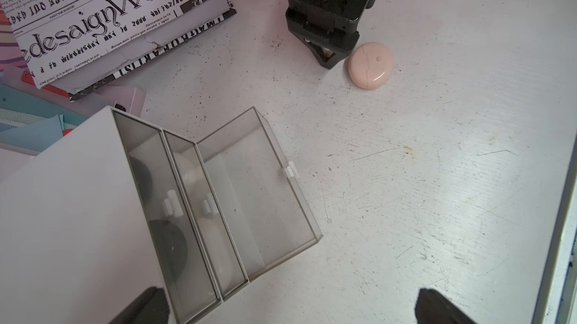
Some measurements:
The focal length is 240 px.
[INFO] approach-axis distance from the fingertips to the newspaper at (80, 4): 0.28 m
[INFO] Cam view up-or-down from the gripper's centerline for the newspaper: Up
[INFO] the newspaper side relative to gripper (left/right): Left
